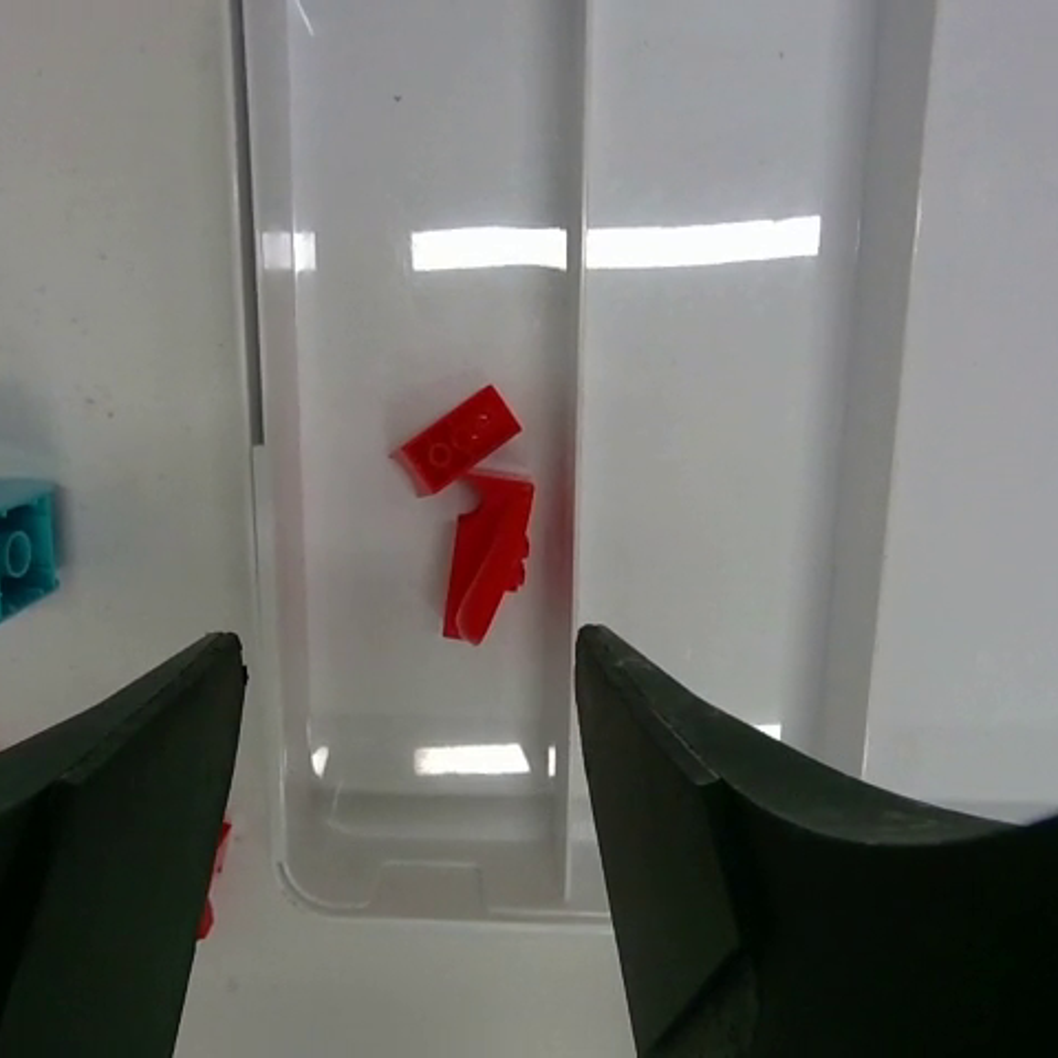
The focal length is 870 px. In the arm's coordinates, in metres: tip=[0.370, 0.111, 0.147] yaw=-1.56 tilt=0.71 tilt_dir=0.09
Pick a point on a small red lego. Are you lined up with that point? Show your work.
Small red lego: at (446, 450)
Spot straight below the gripper: (446, 540)
Error right in the image ≈ 0.000 m
Error up in the image ≈ 0.027 m
Image right, in the arm's axes = (cos(yaw), sin(yaw)) = (cos(-1.56), sin(-1.56)) = (0.011, -1.000)
Image up, in the arm's axes = (-sin(yaw), cos(yaw)) = (1.000, 0.011)
Move = error right · image right + error up · image up = 0.000 · (0.011, -1.000) + 0.027 · (1.000, 0.011) = (0.027, 0.000) m
Target = tip + move = (0.370, 0.111) + (0.027, 0.000) = (0.397, 0.111) m
Length of the move = √(0.027² + 0.000²) = 0.027 m
Lined up (within 0.02 m)? 0.027 ≥ 0.02, so no
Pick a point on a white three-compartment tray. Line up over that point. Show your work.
White three-compartment tray: at (642, 219)
Spot straight below the gripper: (446, 540)
Error right in the image ≈ 0.054 m
Error up in the image ≈ 0.089 m
Image right, in the arm's axes = (cos(yaw), sin(yaw)) = (cos(-1.56), sin(-1.56)) = (0.011, -1.000)
Image up, in the arm's axes = (-sin(yaw), cos(yaw)) = (1.000, 0.011)
Move = error right · image right + error up · image up = 0.054 · (0.011, -1.000) + 0.089 · (1.000, 0.011) = (0.090, -0.053) m
Target = tip + move = (0.370, 0.111) + (0.090, -0.053) = (0.460, 0.058) m
Length of the move = √(0.090² + (-0.053)²) = 0.104 m
Lined up before the move (within 0.02 m)? 0.104 ≥ 0.02, so no
